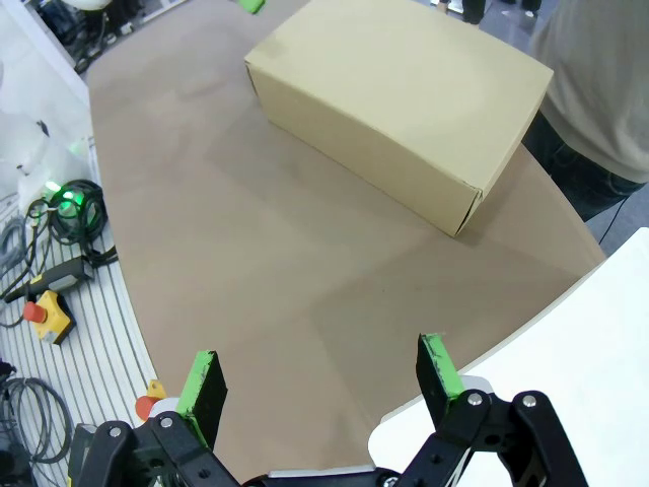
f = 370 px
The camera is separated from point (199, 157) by 52.4 cm.
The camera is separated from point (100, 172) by 55.0 cm.
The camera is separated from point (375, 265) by 43.5 cm.
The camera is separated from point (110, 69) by 65.8 cm.
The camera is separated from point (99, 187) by 68.9 cm.
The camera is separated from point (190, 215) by 49.2 cm.
